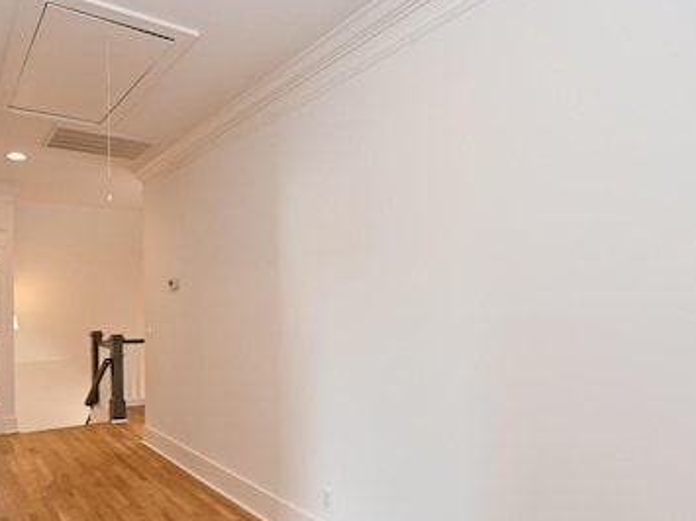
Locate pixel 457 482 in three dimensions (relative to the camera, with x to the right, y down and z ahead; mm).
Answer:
(416, 894, 2092)

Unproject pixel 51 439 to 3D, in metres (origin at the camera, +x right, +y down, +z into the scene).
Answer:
(-2.94, 1.78, 4.42)

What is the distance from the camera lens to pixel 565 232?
6.18 feet

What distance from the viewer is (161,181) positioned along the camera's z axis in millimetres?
4353

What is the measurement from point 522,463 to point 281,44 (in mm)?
2202

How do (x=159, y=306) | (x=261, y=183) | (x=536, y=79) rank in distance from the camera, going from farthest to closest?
(x=159, y=306) → (x=261, y=183) → (x=536, y=79)

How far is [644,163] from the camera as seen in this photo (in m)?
1.74

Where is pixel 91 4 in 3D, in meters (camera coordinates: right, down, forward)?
(-1.12, -1.11, 2.11)

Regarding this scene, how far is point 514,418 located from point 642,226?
2.45 feet

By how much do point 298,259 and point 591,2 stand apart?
65.2 inches

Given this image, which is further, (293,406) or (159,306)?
(159,306)

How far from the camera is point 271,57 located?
2.80m

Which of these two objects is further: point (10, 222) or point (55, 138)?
point (10, 222)

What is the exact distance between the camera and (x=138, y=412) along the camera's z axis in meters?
5.65

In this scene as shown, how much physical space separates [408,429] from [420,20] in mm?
1748

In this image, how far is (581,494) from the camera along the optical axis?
5.86 ft

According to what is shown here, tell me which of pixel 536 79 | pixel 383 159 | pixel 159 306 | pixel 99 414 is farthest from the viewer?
pixel 99 414

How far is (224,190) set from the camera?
354 centimetres

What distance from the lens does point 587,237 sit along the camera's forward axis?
1838mm

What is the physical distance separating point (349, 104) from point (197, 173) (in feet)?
5.54

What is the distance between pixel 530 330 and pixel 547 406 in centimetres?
26

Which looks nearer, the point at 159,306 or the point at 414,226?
the point at 414,226

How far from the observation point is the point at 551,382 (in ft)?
6.15
